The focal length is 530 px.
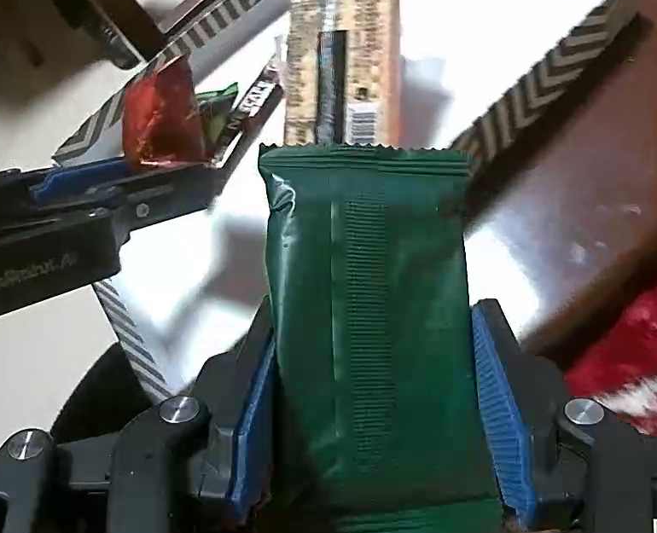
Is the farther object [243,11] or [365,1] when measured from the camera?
[243,11]

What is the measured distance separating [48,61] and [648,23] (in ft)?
5.603

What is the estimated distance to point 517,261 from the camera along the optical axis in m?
0.215

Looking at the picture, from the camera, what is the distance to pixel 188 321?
10.52 inches

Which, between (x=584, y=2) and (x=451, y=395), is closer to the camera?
(x=451, y=395)

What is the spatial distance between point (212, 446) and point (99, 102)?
1307mm

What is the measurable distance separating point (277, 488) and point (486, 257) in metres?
0.157

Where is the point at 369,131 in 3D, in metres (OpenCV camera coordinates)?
(0.018, -0.060, 0.229)

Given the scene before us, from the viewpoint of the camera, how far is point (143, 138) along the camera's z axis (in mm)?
207

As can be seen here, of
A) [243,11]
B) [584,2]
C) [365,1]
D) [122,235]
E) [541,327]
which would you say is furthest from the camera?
[243,11]

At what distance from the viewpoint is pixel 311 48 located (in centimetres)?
23.7

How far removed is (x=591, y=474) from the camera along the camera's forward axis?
6.4cm

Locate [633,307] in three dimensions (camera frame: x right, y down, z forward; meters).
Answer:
(0.132, 0.022, 0.203)

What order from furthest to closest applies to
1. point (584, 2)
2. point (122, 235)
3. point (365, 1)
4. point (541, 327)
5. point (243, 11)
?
point (243, 11), point (584, 2), point (365, 1), point (541, 327), point (122, 235)

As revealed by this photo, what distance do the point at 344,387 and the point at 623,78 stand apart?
229mm

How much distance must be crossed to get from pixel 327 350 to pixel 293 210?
0.030 meters

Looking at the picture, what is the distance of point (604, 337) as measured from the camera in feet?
0.674

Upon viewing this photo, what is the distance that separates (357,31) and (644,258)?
0.545 ft

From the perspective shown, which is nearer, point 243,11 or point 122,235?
point 122,235

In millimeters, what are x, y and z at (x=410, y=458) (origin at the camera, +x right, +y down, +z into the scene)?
(15, 36, 94)

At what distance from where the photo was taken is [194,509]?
0.069 m

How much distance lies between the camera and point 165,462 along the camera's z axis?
7.0 centimetres

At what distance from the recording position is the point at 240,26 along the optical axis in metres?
0.349
